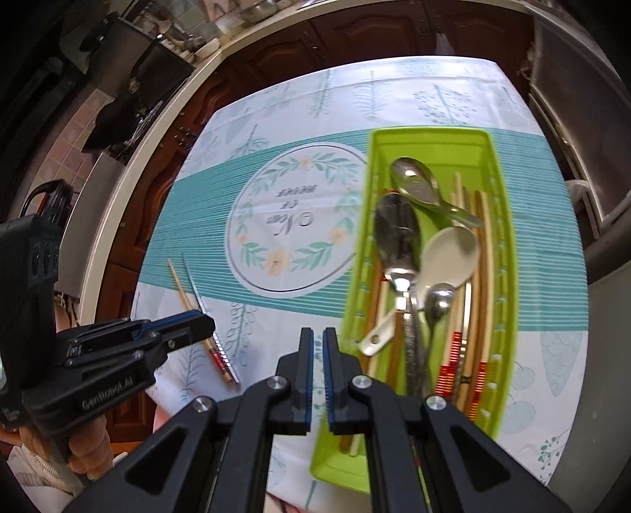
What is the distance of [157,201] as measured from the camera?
20.05 inches

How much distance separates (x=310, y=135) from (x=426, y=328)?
0.931ft

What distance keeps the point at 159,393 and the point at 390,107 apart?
52.7 cm

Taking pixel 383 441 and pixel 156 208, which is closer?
pixel 383 441

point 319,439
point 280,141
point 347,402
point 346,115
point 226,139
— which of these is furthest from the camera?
point 226,139

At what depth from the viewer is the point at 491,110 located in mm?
197

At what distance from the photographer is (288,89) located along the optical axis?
380 millimetres

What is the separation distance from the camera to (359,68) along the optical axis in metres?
0.32

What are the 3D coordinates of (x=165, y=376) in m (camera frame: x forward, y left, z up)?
(0.279, 0.221, -0.153)

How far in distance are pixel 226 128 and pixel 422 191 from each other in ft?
1.42

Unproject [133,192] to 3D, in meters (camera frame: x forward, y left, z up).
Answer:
(0.434, 0.441, 0.192)

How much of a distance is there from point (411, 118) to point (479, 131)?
11.3 centimetres

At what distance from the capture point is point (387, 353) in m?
0.18

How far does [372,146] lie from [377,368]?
188mm

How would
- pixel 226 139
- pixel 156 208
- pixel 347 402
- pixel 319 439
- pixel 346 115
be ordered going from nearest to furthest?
pixel 347 402 → pixel 319 439 → pixel 346 115 → pixel 226 139 → pixel 156 208

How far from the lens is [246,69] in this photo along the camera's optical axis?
2.104 feet

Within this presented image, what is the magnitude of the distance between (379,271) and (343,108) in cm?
26.0

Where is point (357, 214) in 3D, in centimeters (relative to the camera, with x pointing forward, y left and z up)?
(23.0, -4.0, 5.7)

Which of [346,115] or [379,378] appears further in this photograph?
[346,115]

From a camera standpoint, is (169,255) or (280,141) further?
(169,255)

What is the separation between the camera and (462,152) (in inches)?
7.10

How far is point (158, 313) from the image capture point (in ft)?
1.06

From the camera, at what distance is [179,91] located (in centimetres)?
49.2
